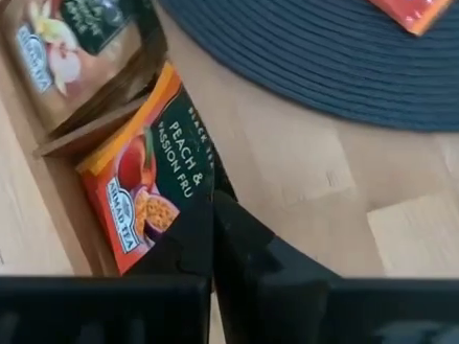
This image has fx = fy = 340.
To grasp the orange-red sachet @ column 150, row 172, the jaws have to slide left.
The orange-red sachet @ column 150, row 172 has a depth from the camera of 13.4 cm.
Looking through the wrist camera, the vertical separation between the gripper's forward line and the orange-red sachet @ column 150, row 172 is 0.3 cm up.
